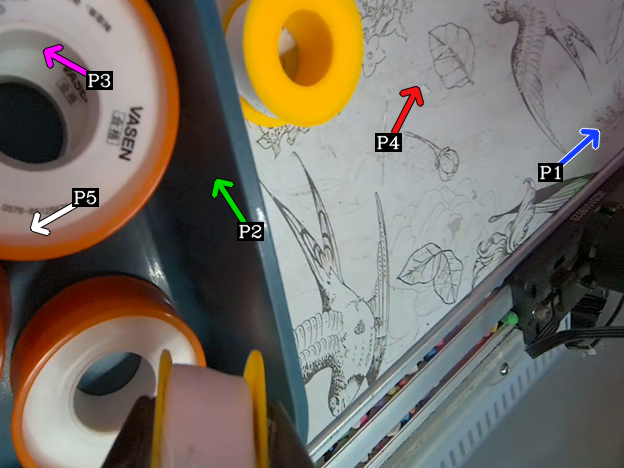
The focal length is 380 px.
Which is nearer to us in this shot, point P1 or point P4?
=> point P4
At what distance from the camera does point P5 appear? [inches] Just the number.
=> 3
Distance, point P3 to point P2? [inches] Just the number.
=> 2
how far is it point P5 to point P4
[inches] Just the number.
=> 8
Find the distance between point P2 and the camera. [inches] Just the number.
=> 4
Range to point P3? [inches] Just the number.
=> 3
